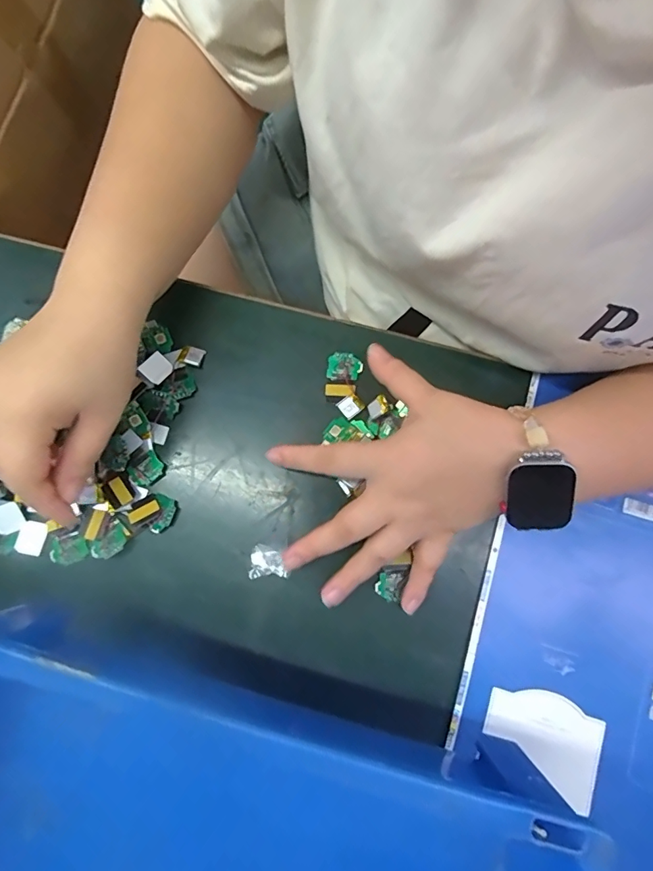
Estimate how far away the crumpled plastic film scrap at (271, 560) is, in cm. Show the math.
Edges: (248, 573), (288, 573)
Actual size ≈ 2.8 cm
Size in the image = 288 - 248 = 40 px
Focal length ≈ 460 px
Distance = focal length * actual size / size in the image = 460 * 2.8 / 40 = 32.2 cm
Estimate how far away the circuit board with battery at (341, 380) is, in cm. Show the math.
Edges: (337, 351), (337, 402)
Actual size ≈ 3.8 cm
Size in the image = 402 - 351 = 51 px
Distance = focal length * actual size / size in the image = 460 * 3.8 / 51 = 34.3 cm
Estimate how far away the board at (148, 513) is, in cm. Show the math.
Edges: (124, 512), (177, 512)
Actual size ≈ 3.7 cm
Size in the image = 177 - 124 = 53 px
Distance = focal length * actual size / size in the image = 460 * 3.7 / 53 = 32.1 cm
